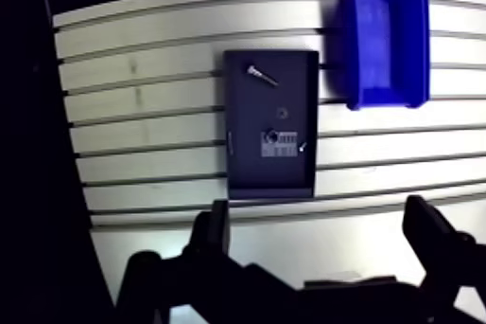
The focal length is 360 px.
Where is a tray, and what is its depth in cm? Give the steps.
Location: (292, 97)
Endpoints: (269, 49), (269, 198)
Apparent span = 198 - 49 = 149 px
Actual span ≈ 20.9 cm
Depth = focal length × actual span / apparent span = 360 × 20.9 / 149 = 50.5 cm
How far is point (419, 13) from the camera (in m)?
0.408
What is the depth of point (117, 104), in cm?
50.4
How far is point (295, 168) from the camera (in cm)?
53.2
